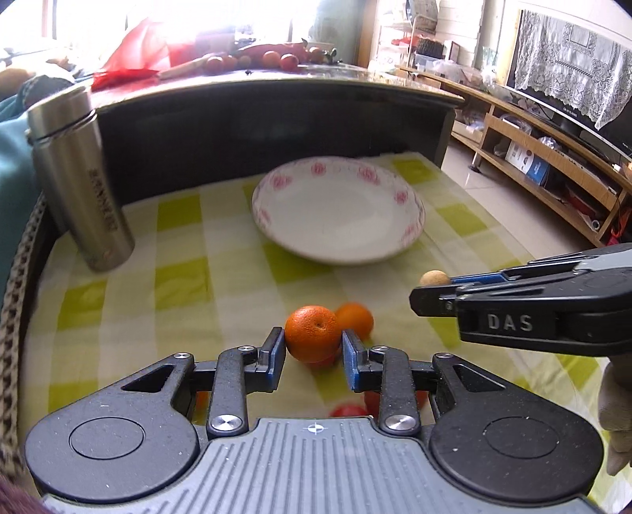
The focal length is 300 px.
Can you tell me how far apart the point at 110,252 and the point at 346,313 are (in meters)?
0.236

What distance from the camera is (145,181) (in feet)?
1.050

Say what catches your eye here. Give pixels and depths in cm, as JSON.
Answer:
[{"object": "soft green-checked cloth", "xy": [182, 277], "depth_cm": 25.7}, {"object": "empty flowered plate", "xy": [338, 208], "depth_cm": 33.1}, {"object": "shiny metal bottle", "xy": [81, 178], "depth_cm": 18.5}]

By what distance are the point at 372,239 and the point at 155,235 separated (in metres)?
0.239

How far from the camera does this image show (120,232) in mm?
250

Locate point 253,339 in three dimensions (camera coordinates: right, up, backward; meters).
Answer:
(-0.047, -0.056, -0.221)

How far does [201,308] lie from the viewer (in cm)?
23.5

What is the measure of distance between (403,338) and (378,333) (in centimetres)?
2.2

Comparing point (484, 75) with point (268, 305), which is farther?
point (484, 75)

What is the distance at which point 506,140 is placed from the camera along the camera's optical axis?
108.2 cm

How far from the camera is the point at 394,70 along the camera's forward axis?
66.63 inches

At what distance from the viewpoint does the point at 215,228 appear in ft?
1.006

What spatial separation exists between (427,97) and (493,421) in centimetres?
45.9

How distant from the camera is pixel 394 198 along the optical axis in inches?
13.08

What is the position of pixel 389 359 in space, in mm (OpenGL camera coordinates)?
(27, -33, -99)

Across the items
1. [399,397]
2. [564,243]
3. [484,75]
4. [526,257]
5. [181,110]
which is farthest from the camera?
[484,75]

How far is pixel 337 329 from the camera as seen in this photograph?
14.4cm

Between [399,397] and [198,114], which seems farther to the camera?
[198,114]
